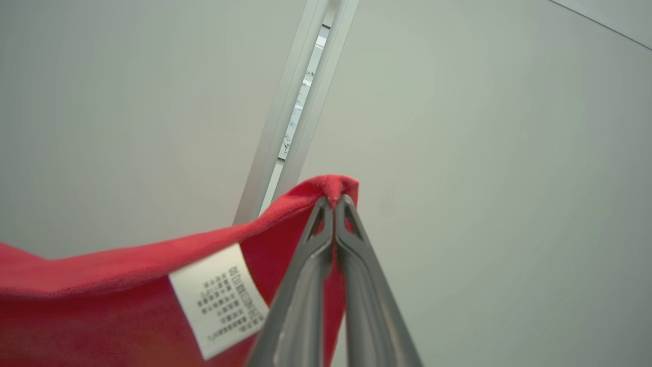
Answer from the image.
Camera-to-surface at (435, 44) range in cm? 48.2
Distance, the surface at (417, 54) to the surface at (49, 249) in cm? 74.6
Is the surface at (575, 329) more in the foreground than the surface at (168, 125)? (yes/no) No
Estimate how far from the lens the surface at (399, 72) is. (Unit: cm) 47.9
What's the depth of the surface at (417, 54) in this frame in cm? 48.1
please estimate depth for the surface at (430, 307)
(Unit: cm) 48.9
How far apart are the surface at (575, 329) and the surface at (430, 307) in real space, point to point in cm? 35.7
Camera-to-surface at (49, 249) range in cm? 40.7
